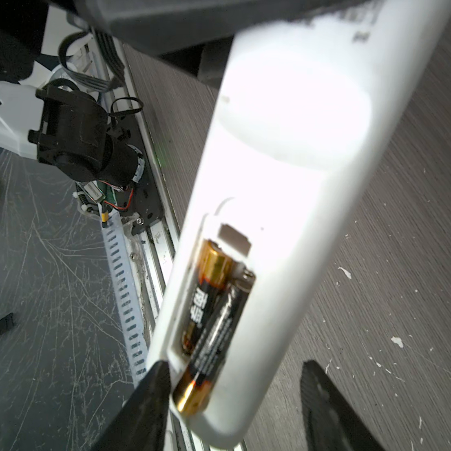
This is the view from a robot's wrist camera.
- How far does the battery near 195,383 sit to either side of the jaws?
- Close to 1.2 centimeters left.
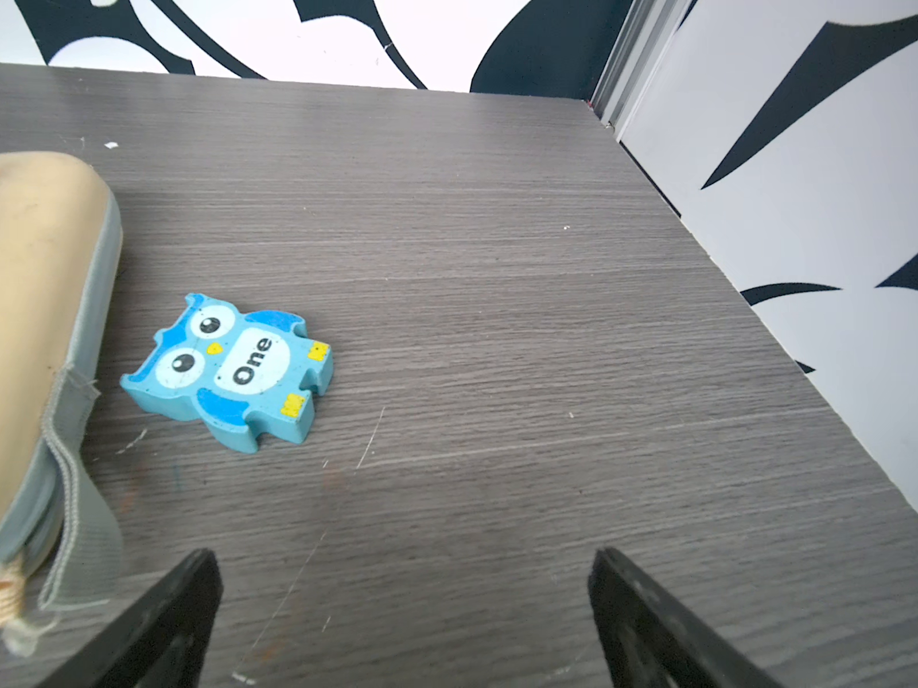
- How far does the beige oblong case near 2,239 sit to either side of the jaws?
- Close to 14.6 centimeters left.
